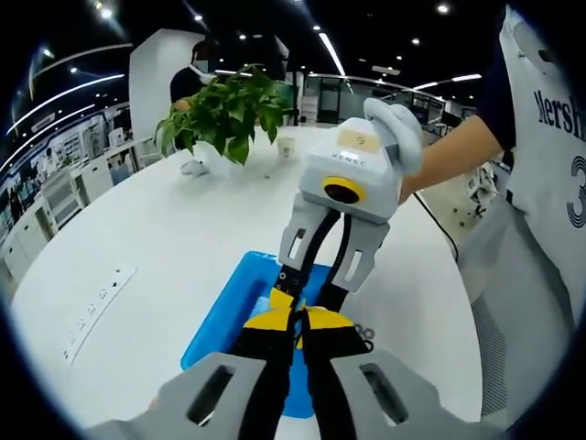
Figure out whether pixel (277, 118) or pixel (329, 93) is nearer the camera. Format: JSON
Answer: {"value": "pixel (277, 118)"}
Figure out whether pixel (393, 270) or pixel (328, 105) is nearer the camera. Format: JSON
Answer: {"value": "pixel (393, 270)"}
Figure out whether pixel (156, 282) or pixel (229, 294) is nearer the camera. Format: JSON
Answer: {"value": "pixel (229, 294)"}
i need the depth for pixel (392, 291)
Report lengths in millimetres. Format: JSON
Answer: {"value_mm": 245}
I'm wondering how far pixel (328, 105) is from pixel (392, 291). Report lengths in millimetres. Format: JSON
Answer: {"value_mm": 6326}
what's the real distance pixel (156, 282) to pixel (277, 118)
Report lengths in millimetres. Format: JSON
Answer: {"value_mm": 473}
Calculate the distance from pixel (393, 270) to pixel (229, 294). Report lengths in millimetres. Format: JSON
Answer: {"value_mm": 245}
